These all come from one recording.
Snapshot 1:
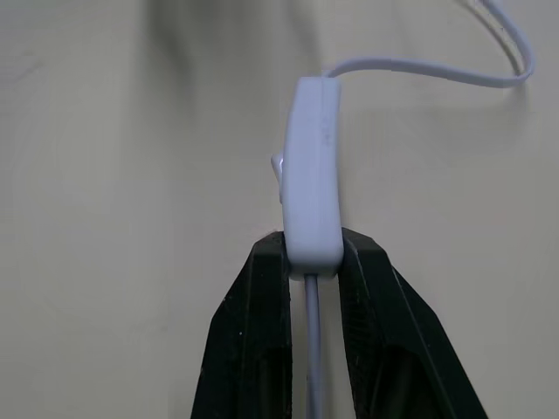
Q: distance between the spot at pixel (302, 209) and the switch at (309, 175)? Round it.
Around 0.01 m.
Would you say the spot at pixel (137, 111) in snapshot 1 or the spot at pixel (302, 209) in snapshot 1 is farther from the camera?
The spot at pixel (137, 111) in snapshot 1.
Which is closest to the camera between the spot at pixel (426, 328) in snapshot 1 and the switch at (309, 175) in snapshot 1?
The spot at pixel (426, 328) in snapshot 1.
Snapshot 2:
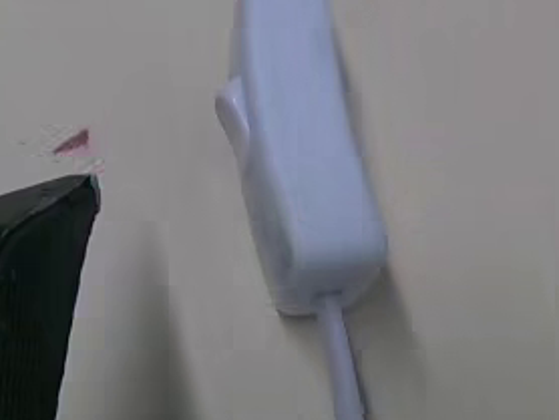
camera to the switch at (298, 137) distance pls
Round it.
Around 0.12 m.
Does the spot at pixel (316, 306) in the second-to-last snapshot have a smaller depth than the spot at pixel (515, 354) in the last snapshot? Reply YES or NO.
YES.
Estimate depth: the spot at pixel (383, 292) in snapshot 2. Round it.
Around 0.14 m.
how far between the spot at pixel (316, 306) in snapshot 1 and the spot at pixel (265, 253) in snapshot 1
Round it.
Around 0.02 m.
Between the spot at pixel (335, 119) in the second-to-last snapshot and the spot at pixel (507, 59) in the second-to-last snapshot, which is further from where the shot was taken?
The spot at pixel (507, 59) in the second-to-last snapshot.
